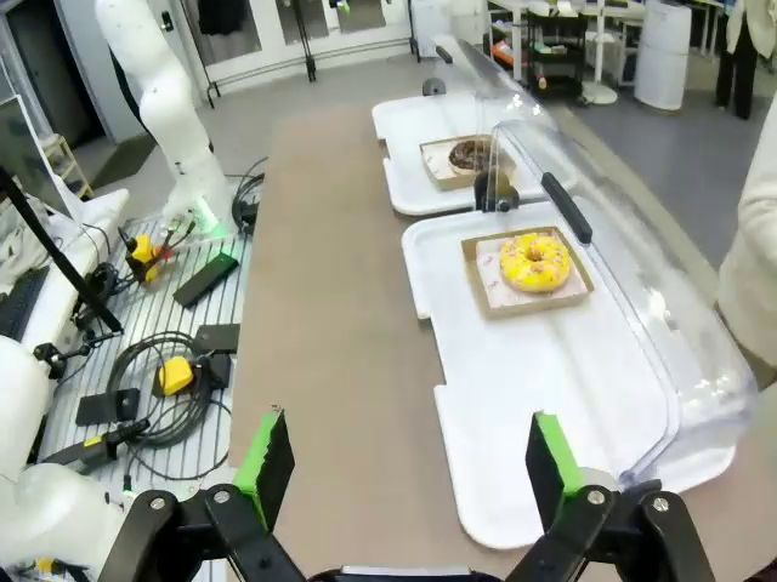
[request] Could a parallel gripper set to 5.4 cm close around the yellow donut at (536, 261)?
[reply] No.
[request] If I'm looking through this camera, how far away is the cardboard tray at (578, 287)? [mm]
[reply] 521 mm.
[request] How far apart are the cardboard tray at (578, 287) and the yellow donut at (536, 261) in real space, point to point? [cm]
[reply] 6.8 cm.
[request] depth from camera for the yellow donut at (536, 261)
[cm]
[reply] 55.8 cm.
